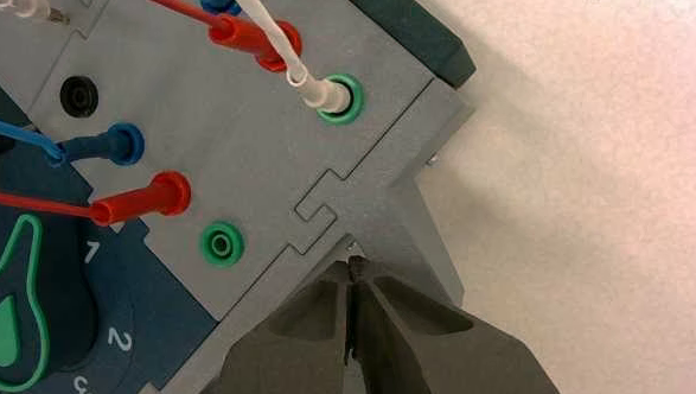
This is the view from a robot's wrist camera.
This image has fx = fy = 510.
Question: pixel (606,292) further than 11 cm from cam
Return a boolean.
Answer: True

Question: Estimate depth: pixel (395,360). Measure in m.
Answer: 0.094

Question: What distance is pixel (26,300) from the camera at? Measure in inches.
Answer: 6.7

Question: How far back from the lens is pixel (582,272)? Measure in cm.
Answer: 21.9

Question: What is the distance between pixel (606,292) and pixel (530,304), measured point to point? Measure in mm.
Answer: 31

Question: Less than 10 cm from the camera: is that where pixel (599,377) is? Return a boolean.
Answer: False

